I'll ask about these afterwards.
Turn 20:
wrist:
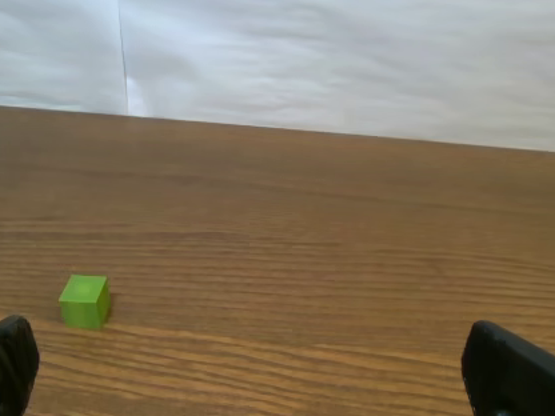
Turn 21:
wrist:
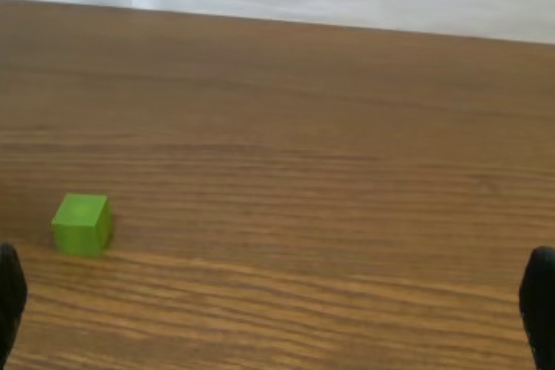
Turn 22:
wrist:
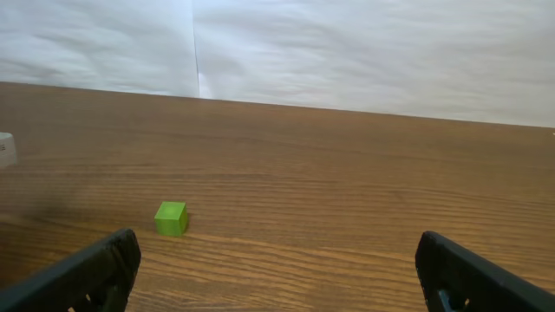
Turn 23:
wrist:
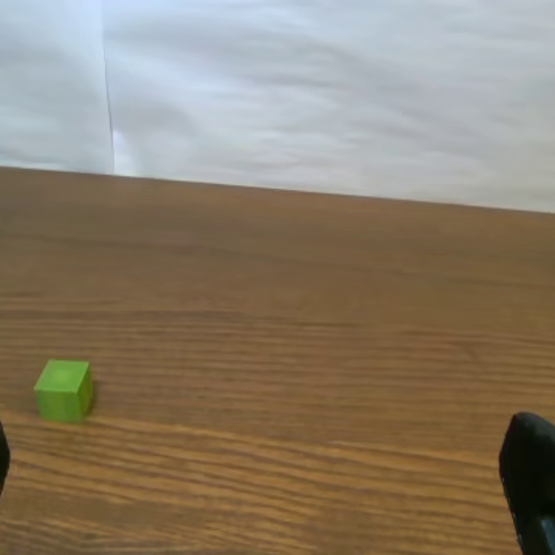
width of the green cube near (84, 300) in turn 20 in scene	0.035 meters
